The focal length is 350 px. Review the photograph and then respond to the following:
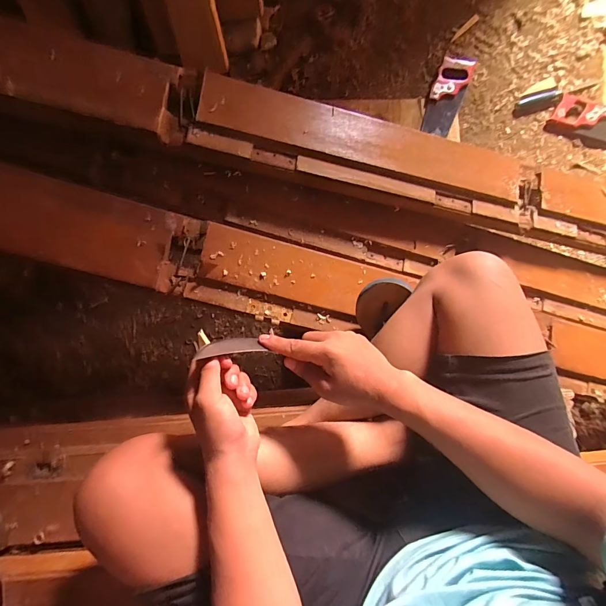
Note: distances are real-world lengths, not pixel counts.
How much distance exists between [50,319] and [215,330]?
1.414 ft

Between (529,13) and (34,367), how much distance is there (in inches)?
65.26

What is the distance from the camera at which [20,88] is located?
507mm

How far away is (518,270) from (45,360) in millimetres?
1122

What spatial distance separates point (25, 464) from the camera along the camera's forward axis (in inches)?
21.77

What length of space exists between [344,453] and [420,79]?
1.03 meters

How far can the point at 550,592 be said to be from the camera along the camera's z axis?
0.31 meters

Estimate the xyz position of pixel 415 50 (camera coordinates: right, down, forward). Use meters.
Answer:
(0.322, -0.721, 1.013)

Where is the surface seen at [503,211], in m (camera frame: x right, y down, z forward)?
(0.384, -0.176, 0.681)

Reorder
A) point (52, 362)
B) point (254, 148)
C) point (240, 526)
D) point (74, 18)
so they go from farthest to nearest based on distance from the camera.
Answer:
point (74, 18) > point (52, 362) > point (254, 148) > point (240, 526)

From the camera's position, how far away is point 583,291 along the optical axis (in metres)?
0.75

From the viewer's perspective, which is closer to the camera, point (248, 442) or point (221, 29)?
point (248, 442)

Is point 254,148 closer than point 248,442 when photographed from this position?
No

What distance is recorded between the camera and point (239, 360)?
2.872ft

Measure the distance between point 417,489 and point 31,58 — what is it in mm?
805

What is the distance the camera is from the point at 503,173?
68.7 centimetres

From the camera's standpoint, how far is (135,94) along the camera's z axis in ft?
1.80

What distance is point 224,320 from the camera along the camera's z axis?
2.965 feet

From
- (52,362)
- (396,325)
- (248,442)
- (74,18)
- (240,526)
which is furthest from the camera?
(74,18)

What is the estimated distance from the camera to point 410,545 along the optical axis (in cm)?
36.5

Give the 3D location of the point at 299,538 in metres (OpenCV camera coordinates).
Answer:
(-0.003, 0.250, 0.376)

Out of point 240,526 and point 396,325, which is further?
point 396,325

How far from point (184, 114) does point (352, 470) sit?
0.59 metres
